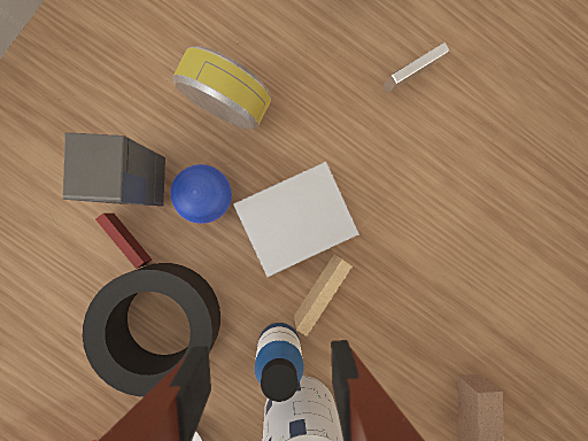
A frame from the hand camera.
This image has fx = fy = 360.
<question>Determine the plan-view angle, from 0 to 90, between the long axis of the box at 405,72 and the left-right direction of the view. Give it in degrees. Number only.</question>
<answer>32</answer>
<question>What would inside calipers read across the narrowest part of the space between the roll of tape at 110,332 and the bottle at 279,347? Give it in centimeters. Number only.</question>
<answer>4.2</answer>
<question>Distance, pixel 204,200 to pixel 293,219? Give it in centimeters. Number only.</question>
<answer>8.4</answer>
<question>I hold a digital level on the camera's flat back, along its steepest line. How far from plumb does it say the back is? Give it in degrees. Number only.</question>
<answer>87</answer>
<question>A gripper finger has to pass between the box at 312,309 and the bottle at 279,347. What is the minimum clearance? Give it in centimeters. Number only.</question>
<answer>1.1</answer>
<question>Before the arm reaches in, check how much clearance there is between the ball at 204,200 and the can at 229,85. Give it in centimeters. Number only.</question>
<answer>4.9</answer>
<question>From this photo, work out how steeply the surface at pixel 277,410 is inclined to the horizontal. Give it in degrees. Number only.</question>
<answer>90</answer>
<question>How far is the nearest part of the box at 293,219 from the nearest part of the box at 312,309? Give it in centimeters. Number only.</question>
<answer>1.2</answer>
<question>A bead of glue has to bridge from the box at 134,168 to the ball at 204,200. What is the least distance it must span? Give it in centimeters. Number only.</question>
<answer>1.6</answer>
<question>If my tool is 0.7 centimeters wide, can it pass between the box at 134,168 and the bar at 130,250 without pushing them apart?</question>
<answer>yes</answer>
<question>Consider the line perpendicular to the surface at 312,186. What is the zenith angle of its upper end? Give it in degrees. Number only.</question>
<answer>0</answer>
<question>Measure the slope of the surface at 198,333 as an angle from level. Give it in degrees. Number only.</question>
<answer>0</answer>
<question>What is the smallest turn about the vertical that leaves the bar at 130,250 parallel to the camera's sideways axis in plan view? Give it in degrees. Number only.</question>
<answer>51</answer>
